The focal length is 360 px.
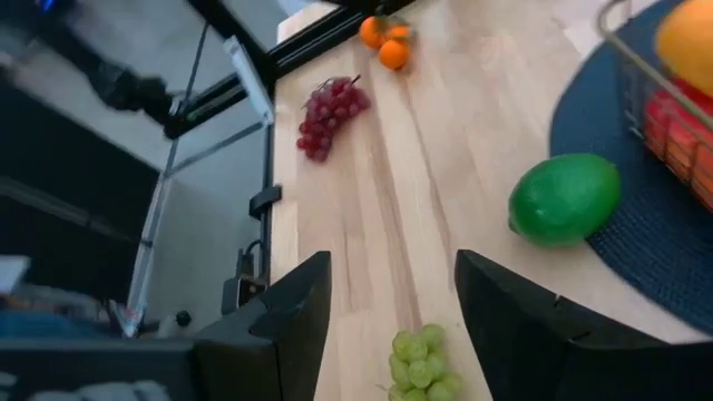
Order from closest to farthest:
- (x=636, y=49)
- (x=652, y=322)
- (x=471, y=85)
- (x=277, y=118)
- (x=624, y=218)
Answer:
(x=652, y=322) < (x=624, y=218) < (x=636, y=49) < (x=471, y=85) < (x=277, y=118)

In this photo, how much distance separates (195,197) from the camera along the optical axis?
7.122 ft

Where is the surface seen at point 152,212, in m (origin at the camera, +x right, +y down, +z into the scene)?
(-1.300, 0.062, 2.262)

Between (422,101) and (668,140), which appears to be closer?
(668,140)

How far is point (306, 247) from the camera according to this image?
44.9 centimetres

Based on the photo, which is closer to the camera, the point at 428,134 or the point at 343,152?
the point at 428,134

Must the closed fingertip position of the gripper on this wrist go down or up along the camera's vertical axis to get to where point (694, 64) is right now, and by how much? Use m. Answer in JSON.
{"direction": "up", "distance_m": 0.109}

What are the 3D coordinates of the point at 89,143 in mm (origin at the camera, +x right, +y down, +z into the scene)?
(-1515, -335, 2015)

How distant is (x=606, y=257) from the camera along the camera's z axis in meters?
0.286

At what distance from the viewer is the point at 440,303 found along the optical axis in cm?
33.8

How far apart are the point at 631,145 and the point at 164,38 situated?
433.5cm

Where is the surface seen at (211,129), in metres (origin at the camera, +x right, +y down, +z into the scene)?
(-1.006, -0.498, 2.462)

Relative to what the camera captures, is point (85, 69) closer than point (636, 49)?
No

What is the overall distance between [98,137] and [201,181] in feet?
2.006

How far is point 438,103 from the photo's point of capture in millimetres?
451

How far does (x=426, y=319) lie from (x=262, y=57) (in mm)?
524

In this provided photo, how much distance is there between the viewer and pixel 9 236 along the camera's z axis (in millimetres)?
1536

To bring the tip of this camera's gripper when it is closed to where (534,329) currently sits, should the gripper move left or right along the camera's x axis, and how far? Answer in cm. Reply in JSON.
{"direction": "right", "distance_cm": 2.2}

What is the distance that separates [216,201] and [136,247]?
56.3 centimetres

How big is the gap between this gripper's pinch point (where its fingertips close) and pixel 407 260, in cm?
27.2

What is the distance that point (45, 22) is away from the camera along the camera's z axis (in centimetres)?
57.4

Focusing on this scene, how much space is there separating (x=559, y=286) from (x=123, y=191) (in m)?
2.411

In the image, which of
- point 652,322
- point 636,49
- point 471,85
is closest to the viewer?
point 652,322

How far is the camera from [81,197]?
187.9 cm

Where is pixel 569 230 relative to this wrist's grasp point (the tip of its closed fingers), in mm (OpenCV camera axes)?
(149, 2, 159)

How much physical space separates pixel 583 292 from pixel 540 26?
0.318 m

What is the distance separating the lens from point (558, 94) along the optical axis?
14.80 inches
